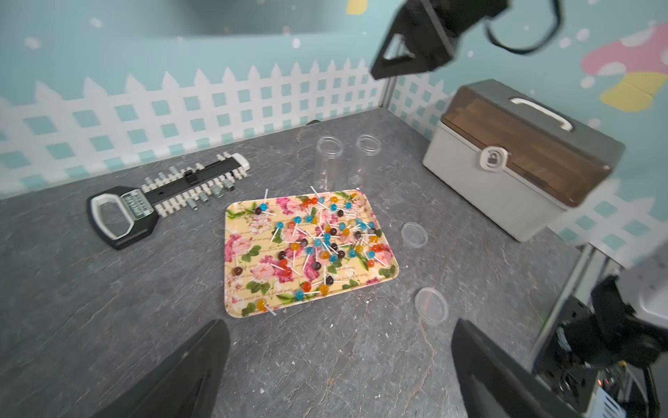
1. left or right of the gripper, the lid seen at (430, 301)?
right
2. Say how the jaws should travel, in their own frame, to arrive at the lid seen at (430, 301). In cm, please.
The TCP reaches the lid seen at (430, 301) after a tool-frame translation of 16.6 cm to the right, 24.7 cm down and 23.5 cm forward.
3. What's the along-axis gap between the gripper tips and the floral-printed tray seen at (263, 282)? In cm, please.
Still 22.7 cm.
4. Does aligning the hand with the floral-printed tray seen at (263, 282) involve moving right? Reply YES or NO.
NO
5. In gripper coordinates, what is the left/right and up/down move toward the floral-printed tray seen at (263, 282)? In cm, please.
Move the gripper 12.3 cm to the left and 19.6 cm down.
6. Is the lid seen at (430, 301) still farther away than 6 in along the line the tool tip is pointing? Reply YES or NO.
YES
